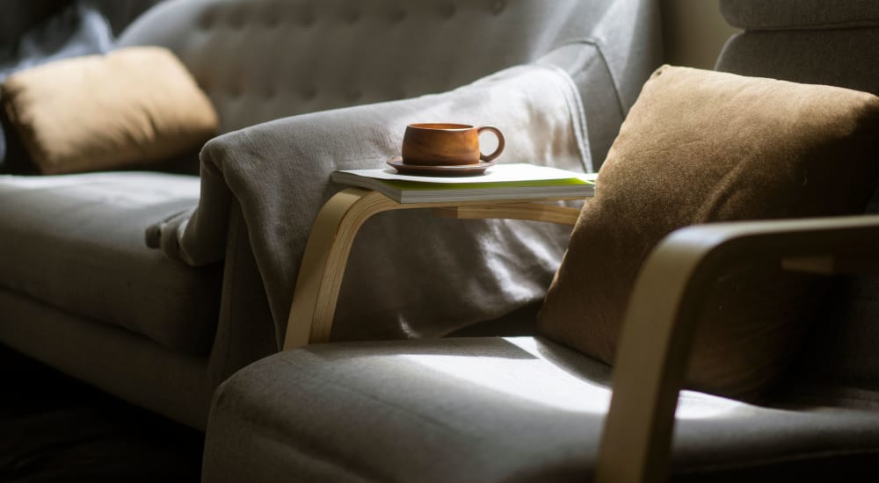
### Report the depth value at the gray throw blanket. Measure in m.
The gray throw blanket is at a depth of 1.93 m.

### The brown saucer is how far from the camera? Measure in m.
The depth of the brown saucer is 1.84 m.

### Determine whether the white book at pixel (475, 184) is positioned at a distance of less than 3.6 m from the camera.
Yep

